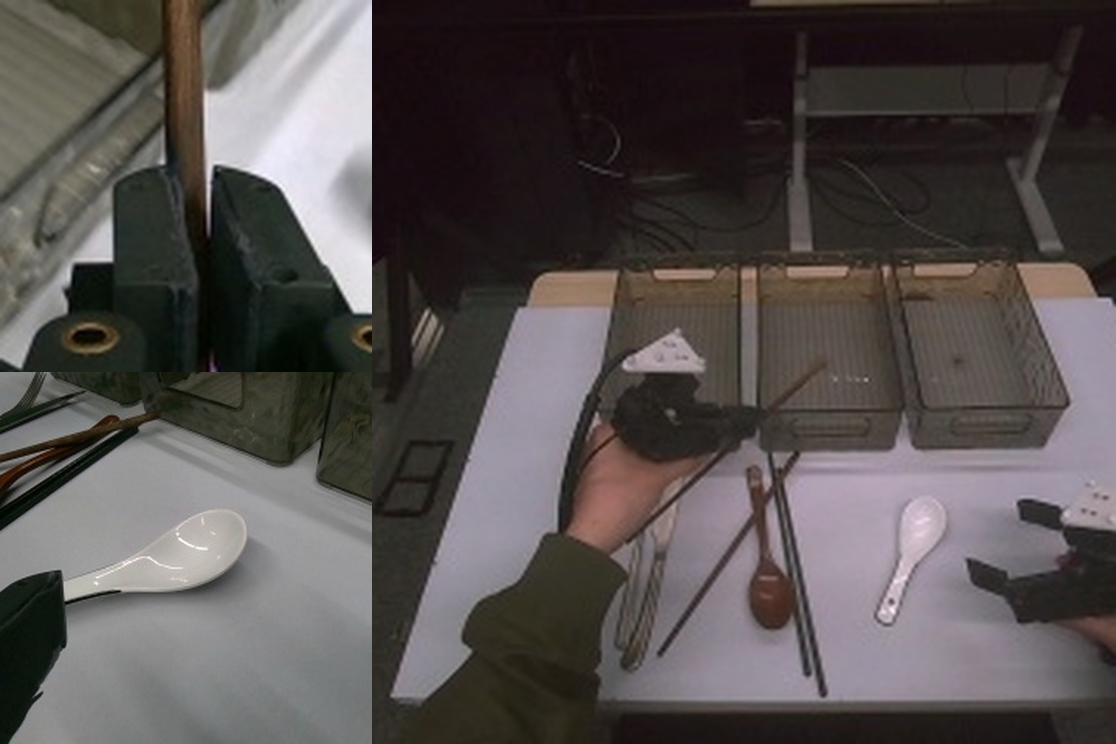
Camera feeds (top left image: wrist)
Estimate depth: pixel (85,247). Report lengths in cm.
I'd estimate 25.0 cm.

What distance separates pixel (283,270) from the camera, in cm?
It's 8.2 cm away.

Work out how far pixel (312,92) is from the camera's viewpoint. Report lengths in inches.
Maybe 13.2 in.

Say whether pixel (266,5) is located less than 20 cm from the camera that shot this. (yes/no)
No.

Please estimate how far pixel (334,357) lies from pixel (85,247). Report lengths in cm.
roughly 18.6 cm

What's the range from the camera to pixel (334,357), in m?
0.071 m or so.

